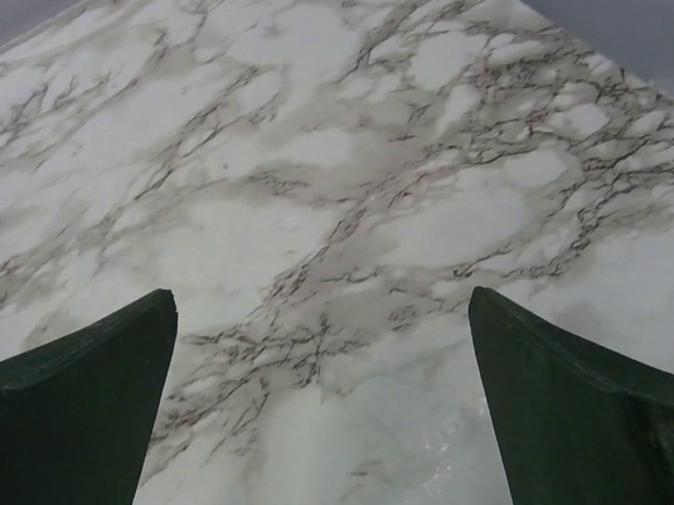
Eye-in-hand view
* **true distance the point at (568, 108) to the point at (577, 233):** 3.3 inches
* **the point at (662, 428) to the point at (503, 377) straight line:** 2.4 inches
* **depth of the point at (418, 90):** 12.3 inches
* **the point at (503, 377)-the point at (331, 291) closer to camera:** The point at (503, 377)
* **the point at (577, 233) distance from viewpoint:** 9.7 inches
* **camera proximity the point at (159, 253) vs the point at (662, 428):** The point at (662, 428)
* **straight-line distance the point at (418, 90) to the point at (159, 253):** 7.5 inches
